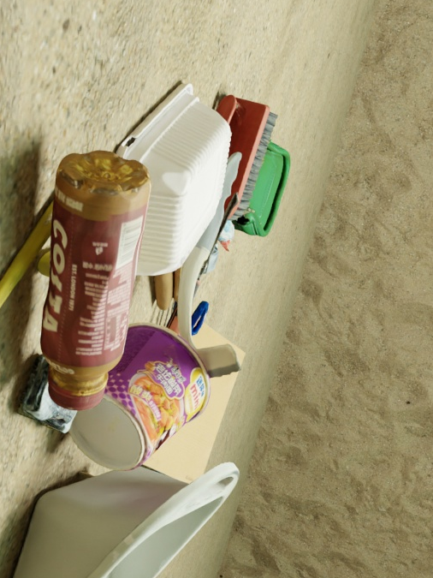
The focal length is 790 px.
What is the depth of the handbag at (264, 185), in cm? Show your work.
Endpoints: (287, 150), (249, 234)
Real size ≈ 12.6 cm
Size in the image = √((287 − 249)² + (234 − 150)²) = 92 px
Distance = focal length × real size ÷ size in the image = 790 × 12.6 ÷ 92 = 108.2 cm
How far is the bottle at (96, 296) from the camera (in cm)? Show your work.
Endpoints: (109, 151), (77, 411)
Real size ≈ 17.0 cm
Size in the image = √((109 − 77)² + (411 − 151)²) = 262 px
Distance = focal length × real size ÷ size in the image = 790 × 17.0 ÷ 262 = 51.3 cm
